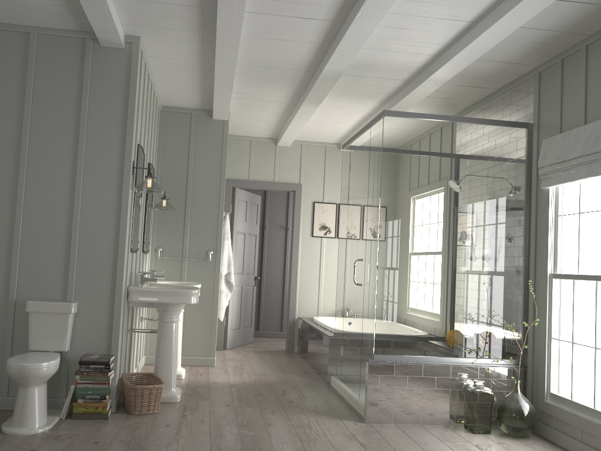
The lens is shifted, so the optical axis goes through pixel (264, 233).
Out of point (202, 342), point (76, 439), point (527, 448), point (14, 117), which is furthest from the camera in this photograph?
point (202, 342)

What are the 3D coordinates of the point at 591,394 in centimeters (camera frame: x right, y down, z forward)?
(210, 103, 332)

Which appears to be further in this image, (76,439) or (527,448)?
(527,448)

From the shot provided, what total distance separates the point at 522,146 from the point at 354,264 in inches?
63.6

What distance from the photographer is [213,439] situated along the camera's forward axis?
3.30m

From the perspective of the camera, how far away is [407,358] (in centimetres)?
390

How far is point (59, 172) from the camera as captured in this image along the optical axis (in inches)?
149

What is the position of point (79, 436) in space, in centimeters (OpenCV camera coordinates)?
(-115, 126, 323)

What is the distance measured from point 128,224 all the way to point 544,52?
3325mm

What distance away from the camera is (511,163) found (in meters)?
4.09

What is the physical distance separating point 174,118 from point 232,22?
2.43 meters

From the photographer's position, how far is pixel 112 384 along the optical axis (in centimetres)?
375

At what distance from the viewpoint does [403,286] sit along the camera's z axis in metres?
3.94

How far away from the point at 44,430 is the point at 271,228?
17.1 ft

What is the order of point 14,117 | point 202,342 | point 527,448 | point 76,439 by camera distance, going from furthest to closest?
point 202,342, point 14,117, point 527,448, point 76,439

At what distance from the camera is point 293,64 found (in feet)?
14.1

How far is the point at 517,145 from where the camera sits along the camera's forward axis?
162 inches

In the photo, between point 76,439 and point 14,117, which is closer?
point 76,439

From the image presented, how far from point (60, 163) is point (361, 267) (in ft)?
8.19

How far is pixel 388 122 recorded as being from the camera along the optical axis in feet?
13.1

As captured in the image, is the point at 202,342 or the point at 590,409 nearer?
the point at 590,409

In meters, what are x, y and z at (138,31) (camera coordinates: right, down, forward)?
(-0.92, -1.48, 3.81)

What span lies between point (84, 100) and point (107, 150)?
0.40 m
